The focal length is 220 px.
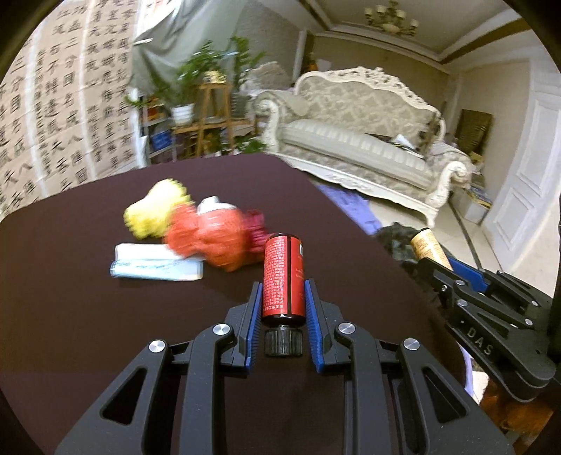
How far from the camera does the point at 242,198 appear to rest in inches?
11.62

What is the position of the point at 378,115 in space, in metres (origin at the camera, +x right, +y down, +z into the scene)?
(0.913, -1.166, 1.687)

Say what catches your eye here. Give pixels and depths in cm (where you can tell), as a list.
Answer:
- red-orange crumpled wrapper (214, 238): 17.3 cm
- pale blue-white packet (154, 265): 17.3 cm
- red bottle (283, 276): 11.1 cm
- dark table (105, 315)
- tan bottle (429, 246): 14.5 cm
- yellow wrapper (156, 209): 19.4 cm

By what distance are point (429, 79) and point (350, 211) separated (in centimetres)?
456.7

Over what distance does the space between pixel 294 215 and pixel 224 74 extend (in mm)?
1349

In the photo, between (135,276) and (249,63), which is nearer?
(135,276)

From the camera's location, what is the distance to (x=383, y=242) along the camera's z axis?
15.99 inches

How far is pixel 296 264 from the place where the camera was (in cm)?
11.7

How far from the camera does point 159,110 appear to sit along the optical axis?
44.53 inches

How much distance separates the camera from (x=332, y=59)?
12.080ft

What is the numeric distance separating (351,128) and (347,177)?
2.214ft

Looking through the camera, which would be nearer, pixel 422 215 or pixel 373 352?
pixel 373 352

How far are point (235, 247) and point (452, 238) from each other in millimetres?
1983

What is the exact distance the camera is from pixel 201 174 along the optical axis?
337mm

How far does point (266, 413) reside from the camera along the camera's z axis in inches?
4.16

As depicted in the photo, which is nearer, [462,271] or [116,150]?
[462,271]

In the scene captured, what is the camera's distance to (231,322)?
86 millimetres

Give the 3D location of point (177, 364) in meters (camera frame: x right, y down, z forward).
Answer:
(-0.038, 0.047, 0.061)
